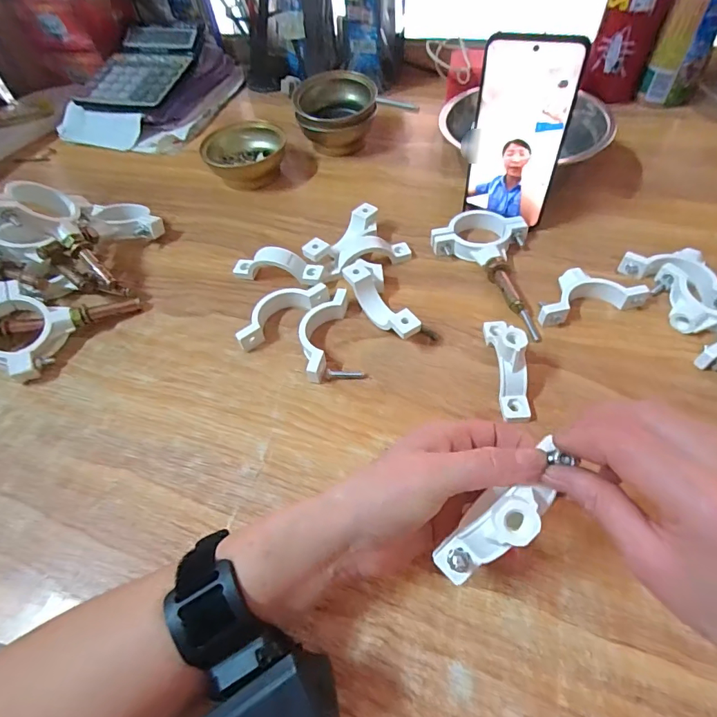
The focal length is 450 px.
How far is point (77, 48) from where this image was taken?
2.181ft

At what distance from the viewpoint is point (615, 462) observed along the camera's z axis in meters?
0.180

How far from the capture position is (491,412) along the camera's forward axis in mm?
330

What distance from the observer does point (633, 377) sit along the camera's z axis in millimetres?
336

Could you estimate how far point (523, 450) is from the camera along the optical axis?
21.7 cm

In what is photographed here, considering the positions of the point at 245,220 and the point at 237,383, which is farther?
the point at 245,220

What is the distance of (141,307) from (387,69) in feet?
1.576

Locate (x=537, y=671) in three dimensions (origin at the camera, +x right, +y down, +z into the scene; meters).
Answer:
(0.094, 0.165, 0.236)

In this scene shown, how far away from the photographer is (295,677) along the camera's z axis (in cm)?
20.0

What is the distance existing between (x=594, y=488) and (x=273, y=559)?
15.1 centimetres

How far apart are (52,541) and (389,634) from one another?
23.0 centimetres

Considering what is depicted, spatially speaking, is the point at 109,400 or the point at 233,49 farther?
the point at 233,49

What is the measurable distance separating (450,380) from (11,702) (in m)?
0.300

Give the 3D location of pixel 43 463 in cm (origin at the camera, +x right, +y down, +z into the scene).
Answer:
(-23.3, 7.7, 33.1)

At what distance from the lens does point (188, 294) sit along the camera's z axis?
0.432 m

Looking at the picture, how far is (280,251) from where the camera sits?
0.409m

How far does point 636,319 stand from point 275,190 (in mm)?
402

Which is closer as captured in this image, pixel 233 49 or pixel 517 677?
pixel 517 677

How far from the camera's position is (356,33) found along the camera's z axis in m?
0.607

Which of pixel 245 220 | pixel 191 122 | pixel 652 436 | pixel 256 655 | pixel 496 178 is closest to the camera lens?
pixel 652 436

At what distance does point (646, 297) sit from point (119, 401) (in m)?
0.439

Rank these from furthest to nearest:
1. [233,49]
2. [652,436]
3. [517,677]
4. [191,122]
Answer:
[233,49] > [191,122] > [517,677] > [652,436]

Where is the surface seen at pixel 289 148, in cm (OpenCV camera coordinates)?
(-8.6, -25.9, 55.1)
